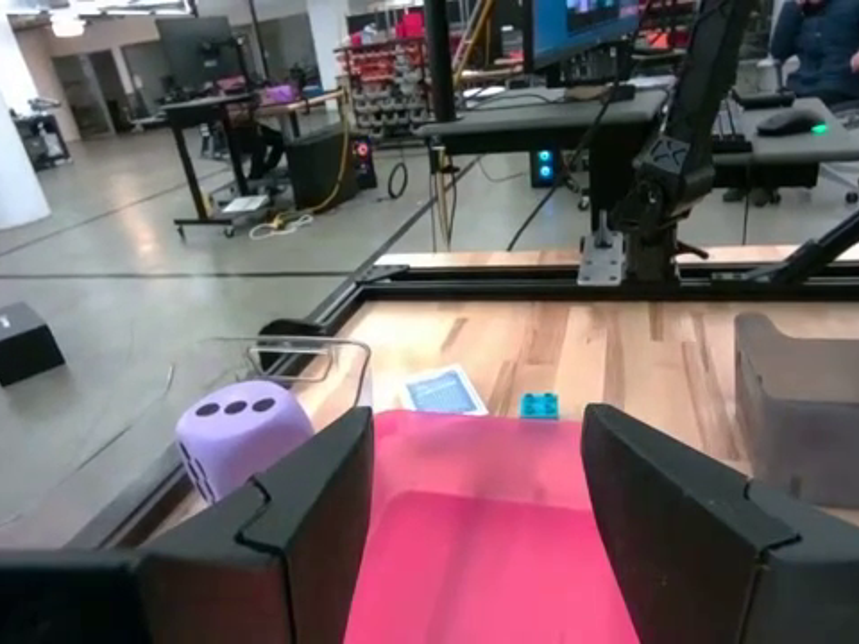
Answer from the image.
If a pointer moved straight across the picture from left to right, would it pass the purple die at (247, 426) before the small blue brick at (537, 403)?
yes
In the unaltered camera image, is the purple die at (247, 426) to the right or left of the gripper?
left
